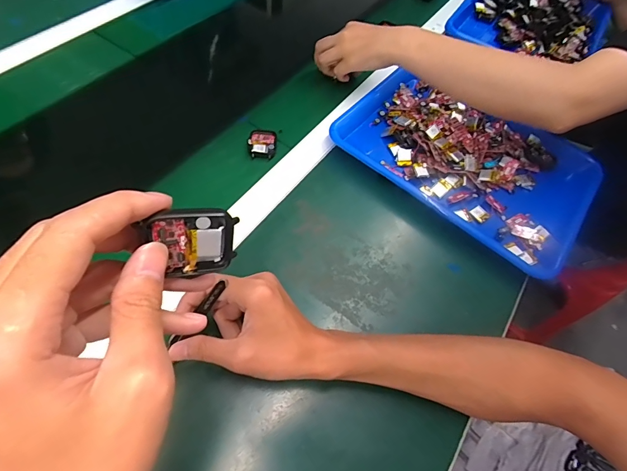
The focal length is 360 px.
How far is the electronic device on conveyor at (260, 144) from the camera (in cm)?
49.8
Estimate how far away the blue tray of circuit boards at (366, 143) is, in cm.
51.5
